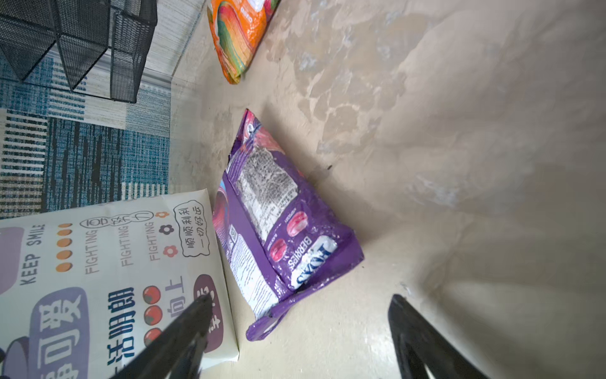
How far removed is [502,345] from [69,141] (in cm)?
81.6

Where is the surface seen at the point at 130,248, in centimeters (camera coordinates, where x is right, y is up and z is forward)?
(-16.3, -5.5, 20.5)

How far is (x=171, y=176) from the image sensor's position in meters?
0.559

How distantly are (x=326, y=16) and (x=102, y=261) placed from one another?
0.265 m

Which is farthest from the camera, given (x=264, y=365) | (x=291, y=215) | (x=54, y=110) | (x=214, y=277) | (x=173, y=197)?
(x=54, y=110)

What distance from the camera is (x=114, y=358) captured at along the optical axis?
165mm

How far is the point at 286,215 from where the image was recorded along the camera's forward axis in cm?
14.1

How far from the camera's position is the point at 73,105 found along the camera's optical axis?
545 millimetres

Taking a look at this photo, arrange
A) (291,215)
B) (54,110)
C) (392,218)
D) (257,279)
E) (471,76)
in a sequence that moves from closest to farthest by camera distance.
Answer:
(471,76) < (392,218) < (291,215) < (257,279) < (54,110)

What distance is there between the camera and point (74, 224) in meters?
0.201

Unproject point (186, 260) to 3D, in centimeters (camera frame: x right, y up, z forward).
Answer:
(-12.4, -7.5, 23.4)

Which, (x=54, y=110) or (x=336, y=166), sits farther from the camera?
(x=54, y=110)

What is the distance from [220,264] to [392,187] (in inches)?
9.28

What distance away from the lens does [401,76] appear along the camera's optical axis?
0.114 m

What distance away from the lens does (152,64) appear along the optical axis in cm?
59.7

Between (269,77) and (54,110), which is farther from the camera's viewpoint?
(54,110)

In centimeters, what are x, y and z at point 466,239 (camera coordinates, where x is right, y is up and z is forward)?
(7.1, -2.1, 9.0)

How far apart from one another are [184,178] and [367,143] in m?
0.436

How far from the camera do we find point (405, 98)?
4.39 inches

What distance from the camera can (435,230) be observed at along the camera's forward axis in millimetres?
99

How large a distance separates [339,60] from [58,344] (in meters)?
0.268

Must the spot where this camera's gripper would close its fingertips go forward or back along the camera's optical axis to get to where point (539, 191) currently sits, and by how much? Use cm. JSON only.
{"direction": "back", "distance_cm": 1.9}

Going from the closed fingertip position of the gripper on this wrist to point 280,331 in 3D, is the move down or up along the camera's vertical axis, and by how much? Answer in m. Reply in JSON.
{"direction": "down", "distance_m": 0.066}

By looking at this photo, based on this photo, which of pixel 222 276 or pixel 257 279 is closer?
pixel 257 279

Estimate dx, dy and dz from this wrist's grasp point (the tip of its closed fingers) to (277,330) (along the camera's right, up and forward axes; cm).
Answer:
(-1.8, -6.8, 9.4)

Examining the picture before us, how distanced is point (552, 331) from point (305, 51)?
0.197 metres

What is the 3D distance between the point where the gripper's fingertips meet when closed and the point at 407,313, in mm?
45
